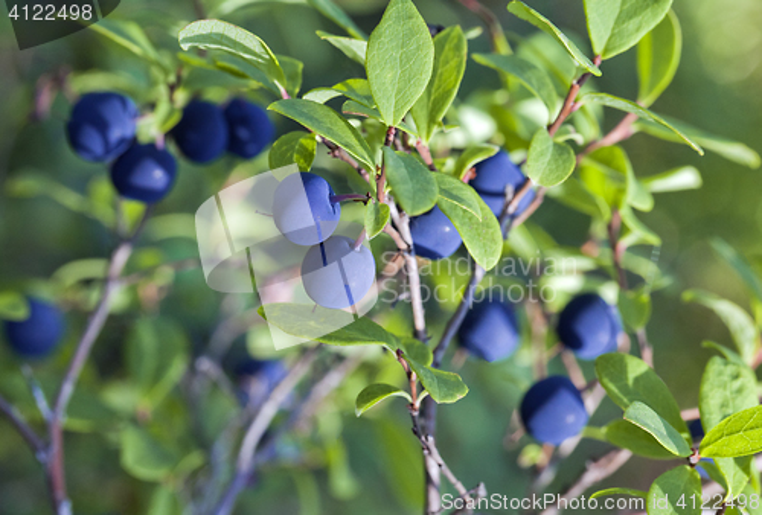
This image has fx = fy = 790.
From the look of it, the green leaf seen at (x=326, y=325) is 3.9 in from the camera.
Along the camera's viewing axis, the blueberry seen at (x=337, y=273) is 4.0 in out.
The camera depth at the dark blue round fruit seen at (x=305, y=209) is 3.9 in.
